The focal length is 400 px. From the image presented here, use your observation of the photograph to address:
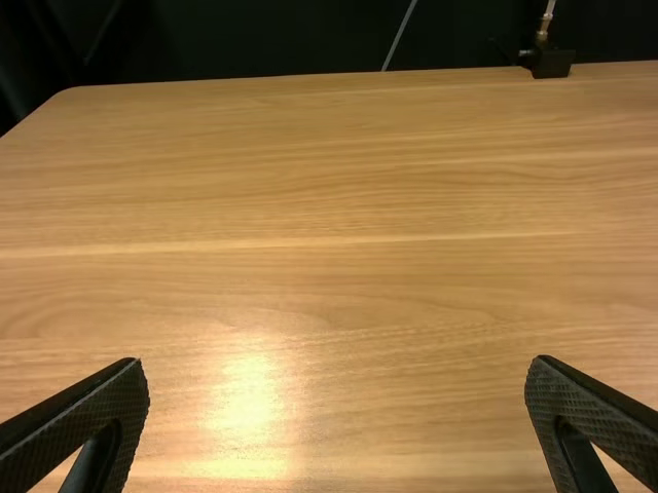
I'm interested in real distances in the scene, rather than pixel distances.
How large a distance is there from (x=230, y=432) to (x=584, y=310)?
8.88 inches

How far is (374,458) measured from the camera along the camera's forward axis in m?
0.196

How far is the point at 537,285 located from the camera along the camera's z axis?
272 mm

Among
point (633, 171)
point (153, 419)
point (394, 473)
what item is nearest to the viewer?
point (394, 473)

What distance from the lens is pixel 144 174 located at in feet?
1.304

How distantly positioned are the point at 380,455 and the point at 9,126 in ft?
2.187

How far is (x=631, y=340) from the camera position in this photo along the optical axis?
23.6 centimetres

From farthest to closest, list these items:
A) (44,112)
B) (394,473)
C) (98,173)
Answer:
1. (44,112)
2. (98,173)
3. (394,473)

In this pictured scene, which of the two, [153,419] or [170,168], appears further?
[170,168]

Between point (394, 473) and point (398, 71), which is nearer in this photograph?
point (394, 473)

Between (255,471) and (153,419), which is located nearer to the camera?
(255,471)

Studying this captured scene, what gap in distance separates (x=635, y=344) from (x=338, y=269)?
0.616 ft

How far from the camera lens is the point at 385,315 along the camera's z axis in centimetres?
25.8

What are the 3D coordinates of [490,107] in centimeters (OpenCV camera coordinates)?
(18.6, -16.2, 47.0)

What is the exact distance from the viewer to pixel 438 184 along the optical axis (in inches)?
14.24

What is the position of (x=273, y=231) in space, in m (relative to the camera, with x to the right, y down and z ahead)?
(-0.047, -0.010, 0.324)

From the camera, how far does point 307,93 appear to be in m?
0.521

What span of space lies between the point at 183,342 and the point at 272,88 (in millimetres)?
394

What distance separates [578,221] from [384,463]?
24.4 centimetres

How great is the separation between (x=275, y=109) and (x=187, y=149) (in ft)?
0.404

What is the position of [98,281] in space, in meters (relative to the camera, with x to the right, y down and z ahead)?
(-0.171, 0.027, 0.292)

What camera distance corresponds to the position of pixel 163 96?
53.9cm

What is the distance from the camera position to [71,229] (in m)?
0.338
